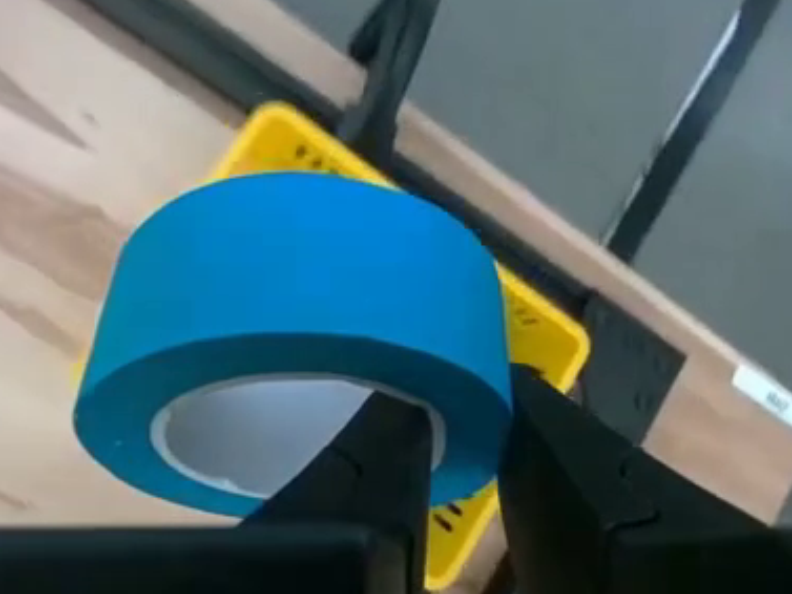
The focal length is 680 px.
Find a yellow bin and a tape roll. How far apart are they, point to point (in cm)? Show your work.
Yellow bin: pixel (282, 143), depth ≈ 23.7 cm
Tape roll: pixel (305, 288), depth ≈ 7.7 cm
Offset in the image plane ≈ 5.6 cm
Depth offset = 23.7 - 7.7 = 16.0 cm
Total distance = √(offset in the image plane² + depth offset²) = √(5.6² + 16.0²) = 17.0 cm
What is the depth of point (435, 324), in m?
0.081
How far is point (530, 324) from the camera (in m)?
0.265
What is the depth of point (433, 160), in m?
0.305
